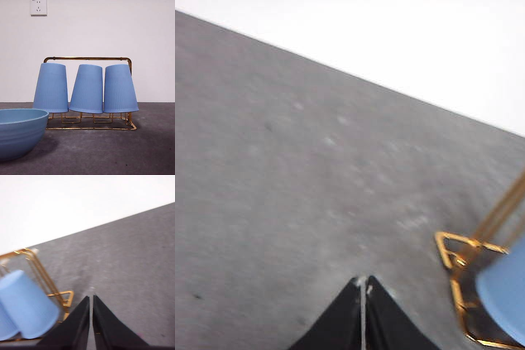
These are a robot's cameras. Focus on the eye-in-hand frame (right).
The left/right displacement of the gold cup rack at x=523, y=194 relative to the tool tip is 12.8 cm to the right.
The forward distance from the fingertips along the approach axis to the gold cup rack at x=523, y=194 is 18.1 cm.
